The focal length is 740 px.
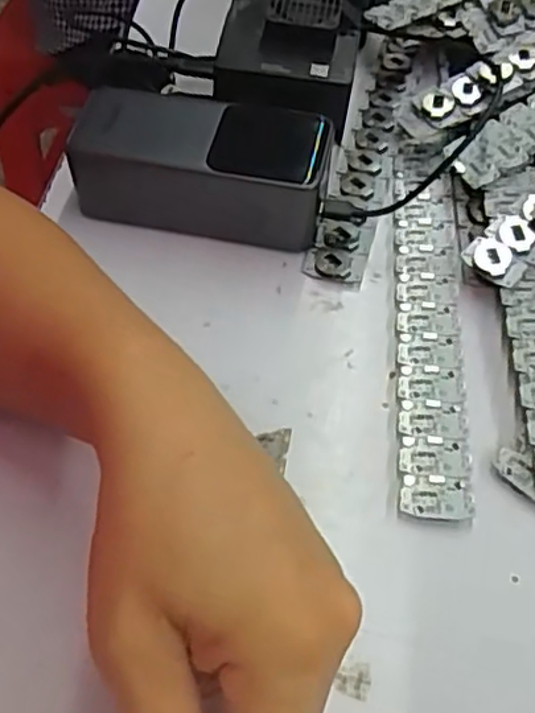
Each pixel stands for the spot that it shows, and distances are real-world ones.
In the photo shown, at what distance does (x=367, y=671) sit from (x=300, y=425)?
0.343 feet

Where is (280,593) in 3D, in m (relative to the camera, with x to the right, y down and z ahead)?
(0.003, 0.062, 0.195)

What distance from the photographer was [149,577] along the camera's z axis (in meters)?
0.199

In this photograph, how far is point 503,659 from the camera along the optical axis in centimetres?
29.0

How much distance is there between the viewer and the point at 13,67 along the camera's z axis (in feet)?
2.951

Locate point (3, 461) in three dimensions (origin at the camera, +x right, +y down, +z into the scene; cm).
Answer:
(-11.7, 4.6, 32.2)

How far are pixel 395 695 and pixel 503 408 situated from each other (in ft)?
0.433

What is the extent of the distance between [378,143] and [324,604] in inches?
11.60

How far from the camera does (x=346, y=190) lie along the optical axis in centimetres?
40.6

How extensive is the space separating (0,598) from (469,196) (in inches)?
11.86

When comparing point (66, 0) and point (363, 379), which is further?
point (66, 0)

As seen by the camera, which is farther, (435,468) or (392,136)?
(392,136)

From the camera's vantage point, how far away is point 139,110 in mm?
375

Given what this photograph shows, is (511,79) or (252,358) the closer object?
(252,358)

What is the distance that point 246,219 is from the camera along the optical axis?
377 millimetres

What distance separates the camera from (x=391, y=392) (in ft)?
1.140

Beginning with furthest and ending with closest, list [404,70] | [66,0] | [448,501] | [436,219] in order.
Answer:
[66,0]
[404,70]
[436,219]
[448,501]

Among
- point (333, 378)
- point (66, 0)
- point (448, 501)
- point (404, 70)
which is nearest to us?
point (448, 501)

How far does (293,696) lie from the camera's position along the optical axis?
0.190m

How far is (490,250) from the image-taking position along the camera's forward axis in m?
0.368

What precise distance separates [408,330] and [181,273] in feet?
0.399

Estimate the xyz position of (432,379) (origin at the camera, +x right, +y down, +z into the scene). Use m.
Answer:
(0.075, 0.010, 0.345)

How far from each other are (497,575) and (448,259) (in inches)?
6.25
